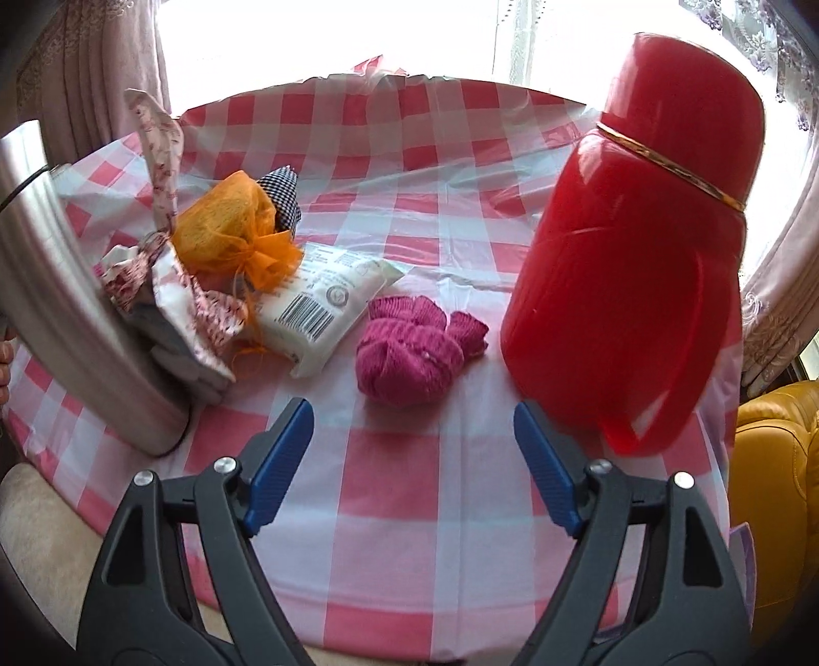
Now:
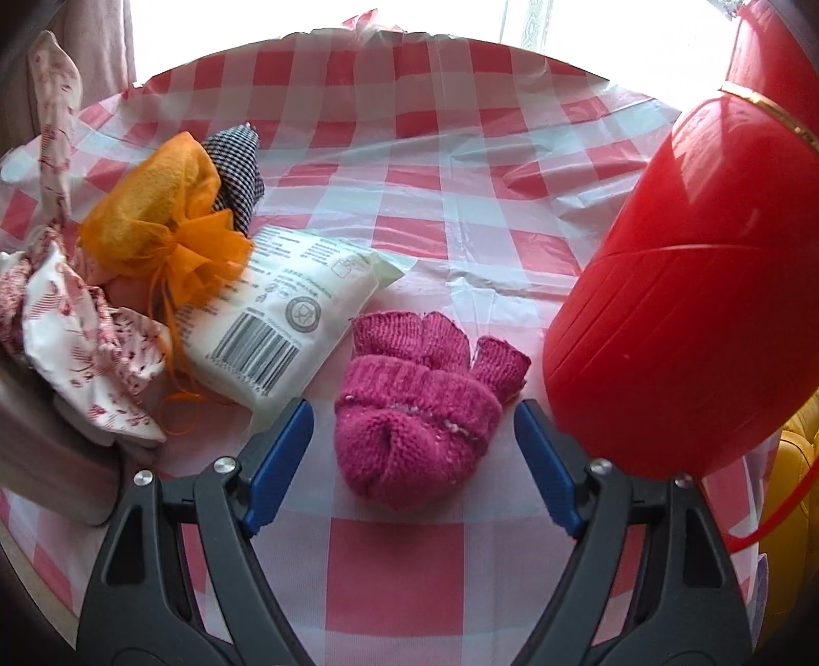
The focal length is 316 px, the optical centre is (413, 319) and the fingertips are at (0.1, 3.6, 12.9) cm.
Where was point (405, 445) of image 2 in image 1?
[395, 355]
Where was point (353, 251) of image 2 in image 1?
[369, 258]
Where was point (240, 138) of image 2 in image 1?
[284, 177]
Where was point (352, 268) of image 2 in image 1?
[369, 269]
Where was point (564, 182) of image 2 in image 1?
[539, 200]
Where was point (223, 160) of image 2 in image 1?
[274, 194]
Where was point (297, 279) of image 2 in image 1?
[333, 275]
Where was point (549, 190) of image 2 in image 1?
[526, 209]
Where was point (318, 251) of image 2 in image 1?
[345, 258]
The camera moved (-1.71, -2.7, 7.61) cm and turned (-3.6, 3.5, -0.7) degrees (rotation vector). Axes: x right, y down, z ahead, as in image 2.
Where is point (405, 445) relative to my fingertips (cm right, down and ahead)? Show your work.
Same point in image 1: (395, 355)
Lens distortion: small
Corrected for the turn = (395, 355) rotated by (3.6, -3.5, 0.7) degrees = (375, 335)
Shift in y = 335 - 445 = -110 px
Pixels from centre = 335 - 319 = 16 px
Depth = (focal length * move down - pixels from centre * move ahead) / shift = (316 * (-2.7) - 16 * 7.61) / (-110) = (-853.2 - 121.76) / (-110) = -974.96 / (-110) = 8.9 cm
Right of the camera ~ -0.2 cm
Down from the camera ~ 3.8 cm
From the fingertips = (right, down, depth) - fingertips = (-0.2, 3.8, 8.9) - (0.1, 3.6, 12.9) = (-0.3, 0.2, -4.0) cm
Between the fingers? maybe
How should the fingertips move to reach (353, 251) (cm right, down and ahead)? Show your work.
Same point in image 1: (369, 258)
Lens distortion: small
Corrected for the turn = (369, 258) rotated by (3.6, -3.5, 0.7) degrees = (349, 236)
Shift in y = 236 - 251 = -15 px
Pixels from centre = 236 - 319 = -83 px
Depth = (focal length * move down - pixels from centre * move ahead) / shift = (316 * (-2.7) - (-83) * 7.61) / (-15) = (-853.2 - (-631.63)) / (-15) = -221.57 / (-15) = 14.8 cm
Right of the camera = (x - centre x) * depth / focal length = (353 - 413) * 14.8 / 316 = -2.8 cm
Down from the camera = (y - centre y) * depth / focal length = (251 - 319) * 14.8 / 316 = -3.2 cm
From the fingertips = (right, down, depth) - fingertips = (-2.8, -3.2, 14.8) - (0.1, 3.6, 12.9) = (-2.9, -6.8, 1.9) cm
Between the fingers? no
